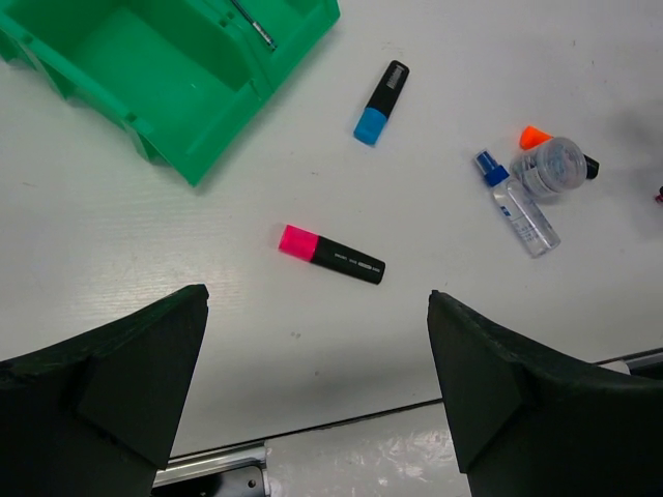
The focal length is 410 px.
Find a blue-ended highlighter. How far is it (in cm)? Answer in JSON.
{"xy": [378, 109], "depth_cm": 42.4}
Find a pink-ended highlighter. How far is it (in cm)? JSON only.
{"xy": [303, 243], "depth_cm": 37.9}
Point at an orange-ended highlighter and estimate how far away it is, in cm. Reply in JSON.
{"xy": [532, 137], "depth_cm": 47.0}
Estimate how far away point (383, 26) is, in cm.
46.4
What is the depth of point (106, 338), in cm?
9.3
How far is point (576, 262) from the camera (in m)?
0.466
